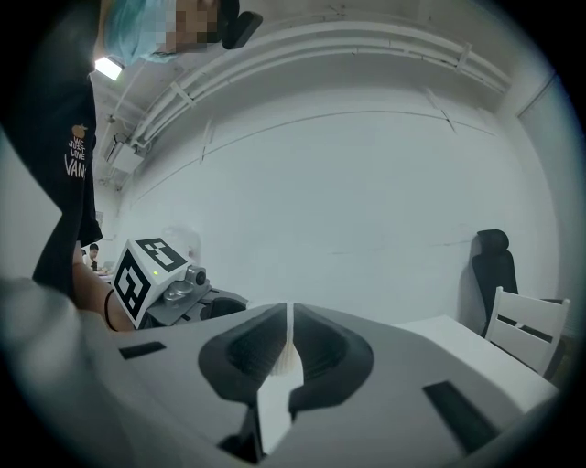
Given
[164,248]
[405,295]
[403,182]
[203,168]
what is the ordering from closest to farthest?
[164,248], [405,295], [403,182], [203,168]

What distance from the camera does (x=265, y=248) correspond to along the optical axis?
908 mm

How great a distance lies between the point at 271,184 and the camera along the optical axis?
3.141ft

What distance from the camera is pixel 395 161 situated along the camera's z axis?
2.416ft

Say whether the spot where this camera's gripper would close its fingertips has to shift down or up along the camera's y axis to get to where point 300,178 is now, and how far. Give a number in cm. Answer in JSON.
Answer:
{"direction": "up", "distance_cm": 43.1}

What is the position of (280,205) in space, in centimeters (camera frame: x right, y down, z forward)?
(-7.5, -19.5, 91.7)

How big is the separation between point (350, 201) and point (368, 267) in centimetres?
40.5

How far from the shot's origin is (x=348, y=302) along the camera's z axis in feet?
2.380

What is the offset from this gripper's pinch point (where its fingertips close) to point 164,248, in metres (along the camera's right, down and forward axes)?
(-0.155, -0.035, 0.032)

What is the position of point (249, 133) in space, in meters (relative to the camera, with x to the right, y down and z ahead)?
(-0.398, -0.948, 1.107)

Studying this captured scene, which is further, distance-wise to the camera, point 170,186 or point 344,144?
point 170,186

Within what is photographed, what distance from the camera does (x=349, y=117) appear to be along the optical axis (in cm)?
85.8

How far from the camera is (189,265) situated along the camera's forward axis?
0.157 meters

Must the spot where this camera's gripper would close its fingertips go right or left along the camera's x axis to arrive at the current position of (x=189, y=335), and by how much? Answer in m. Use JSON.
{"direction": "left", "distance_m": 0.048}

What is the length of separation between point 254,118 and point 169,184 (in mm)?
1368

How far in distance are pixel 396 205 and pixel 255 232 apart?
3.060ft

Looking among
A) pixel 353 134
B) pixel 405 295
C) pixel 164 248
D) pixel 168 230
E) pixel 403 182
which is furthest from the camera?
pixel 168 230

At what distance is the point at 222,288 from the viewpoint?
97.7cm

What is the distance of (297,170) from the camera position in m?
0.916

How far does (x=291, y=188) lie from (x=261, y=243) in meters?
0.426

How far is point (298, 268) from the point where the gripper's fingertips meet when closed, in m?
0.743

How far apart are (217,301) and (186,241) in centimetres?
118.9

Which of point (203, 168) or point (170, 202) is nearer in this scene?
point (203, 168)

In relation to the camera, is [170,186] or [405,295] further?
[170,186]

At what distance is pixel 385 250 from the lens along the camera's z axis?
27.77 inches

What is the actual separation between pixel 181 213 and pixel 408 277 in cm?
200.5

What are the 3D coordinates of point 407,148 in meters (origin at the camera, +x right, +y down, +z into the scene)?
(0.824, -0.609, 0.714)
